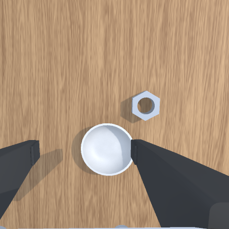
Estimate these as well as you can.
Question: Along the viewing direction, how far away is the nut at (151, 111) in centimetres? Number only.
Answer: 27.2

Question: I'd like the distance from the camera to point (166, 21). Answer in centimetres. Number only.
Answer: 27.2

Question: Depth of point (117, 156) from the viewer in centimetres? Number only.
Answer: 29.5

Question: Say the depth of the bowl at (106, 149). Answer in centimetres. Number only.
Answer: 29.5

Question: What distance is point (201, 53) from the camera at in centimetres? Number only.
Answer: 27.6

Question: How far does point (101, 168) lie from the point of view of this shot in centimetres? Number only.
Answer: 28.8

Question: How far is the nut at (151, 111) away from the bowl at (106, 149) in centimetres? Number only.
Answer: 9.4

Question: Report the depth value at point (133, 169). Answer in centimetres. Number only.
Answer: 30.2

